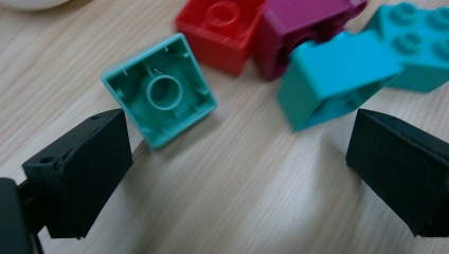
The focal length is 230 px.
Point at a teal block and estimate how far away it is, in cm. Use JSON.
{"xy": [410, 29], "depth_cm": 9.7}
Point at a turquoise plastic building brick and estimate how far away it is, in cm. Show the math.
Position in the image: (156, 85)
Edges: (140, 53), (181, 131)
Span in the image = √((181 − 140)² + (131 − 53)²) = 88 px
Physical span ≈ 3.3 cm
Depth = focal length × physical span / span in the image = 230 × 3.3 / 88 = 8.6 cm
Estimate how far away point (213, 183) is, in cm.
9.3
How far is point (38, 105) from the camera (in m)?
0.105
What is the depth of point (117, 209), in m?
0.089
